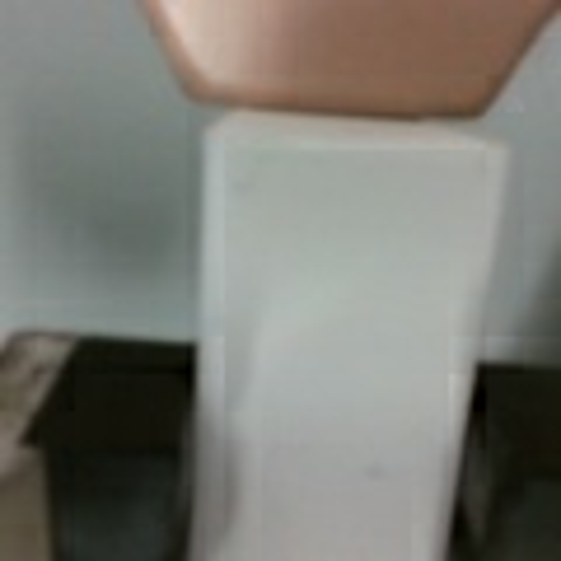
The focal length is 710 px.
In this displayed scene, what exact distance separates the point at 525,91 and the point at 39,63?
11.3 centimetres

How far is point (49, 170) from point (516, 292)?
125mm

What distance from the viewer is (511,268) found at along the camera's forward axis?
0.619 feet

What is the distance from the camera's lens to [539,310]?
0.194m

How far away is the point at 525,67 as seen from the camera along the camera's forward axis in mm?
165

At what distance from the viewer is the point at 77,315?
193 millimetres

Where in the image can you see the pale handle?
[352,292]

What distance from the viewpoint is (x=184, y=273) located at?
188mm

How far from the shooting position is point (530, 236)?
0.605 feet

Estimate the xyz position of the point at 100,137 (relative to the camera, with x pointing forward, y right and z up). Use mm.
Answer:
(173, -49, 40)

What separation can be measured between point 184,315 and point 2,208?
0.053m

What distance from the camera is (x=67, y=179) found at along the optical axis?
17.7 centimetres

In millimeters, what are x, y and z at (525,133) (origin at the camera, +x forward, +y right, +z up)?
(172, 54, 41)

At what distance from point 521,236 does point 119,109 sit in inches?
4.15

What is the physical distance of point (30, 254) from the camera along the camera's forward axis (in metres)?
0.185
